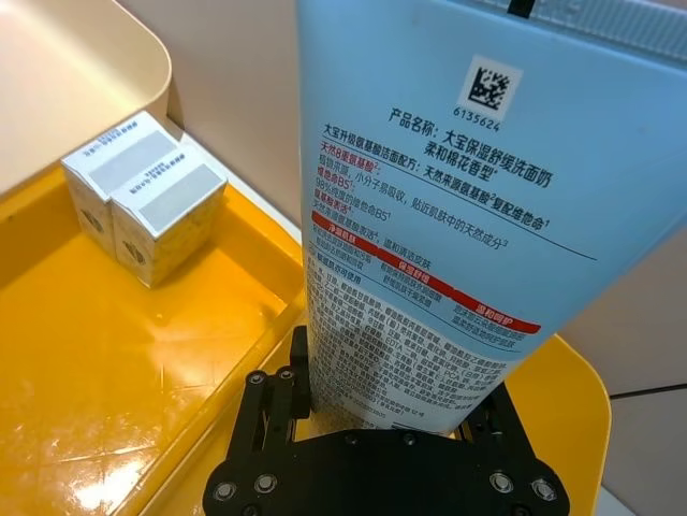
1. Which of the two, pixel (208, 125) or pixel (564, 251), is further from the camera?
Pixel (208, 125).
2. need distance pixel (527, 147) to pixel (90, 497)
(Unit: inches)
About 12.5 in.
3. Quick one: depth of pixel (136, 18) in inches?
About 12.8 in.
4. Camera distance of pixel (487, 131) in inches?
About 2.5 in.
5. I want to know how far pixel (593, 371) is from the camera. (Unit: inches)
About 11.4 in.
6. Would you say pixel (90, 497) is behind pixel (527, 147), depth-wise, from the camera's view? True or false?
True.
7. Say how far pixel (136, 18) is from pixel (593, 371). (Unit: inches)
About 16.8 in.
